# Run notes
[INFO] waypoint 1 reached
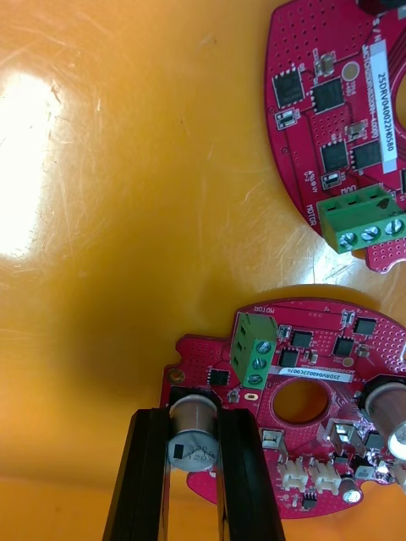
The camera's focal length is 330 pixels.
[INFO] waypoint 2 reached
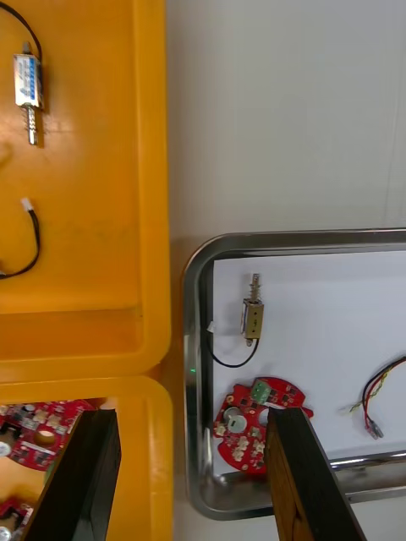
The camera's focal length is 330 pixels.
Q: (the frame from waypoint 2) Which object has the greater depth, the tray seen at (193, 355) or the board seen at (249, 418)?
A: board
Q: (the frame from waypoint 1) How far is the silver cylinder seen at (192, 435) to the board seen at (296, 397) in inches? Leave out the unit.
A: 2
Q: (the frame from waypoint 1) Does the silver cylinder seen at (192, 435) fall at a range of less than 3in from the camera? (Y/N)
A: N
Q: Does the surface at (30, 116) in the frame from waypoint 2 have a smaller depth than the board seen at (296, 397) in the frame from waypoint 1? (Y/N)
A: N
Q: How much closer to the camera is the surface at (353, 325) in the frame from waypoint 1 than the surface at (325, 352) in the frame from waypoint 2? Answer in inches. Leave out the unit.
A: 8
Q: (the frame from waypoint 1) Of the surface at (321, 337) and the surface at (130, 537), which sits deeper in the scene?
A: surface at (321, 337)
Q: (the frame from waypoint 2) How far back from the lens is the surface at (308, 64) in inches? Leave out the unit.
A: 10
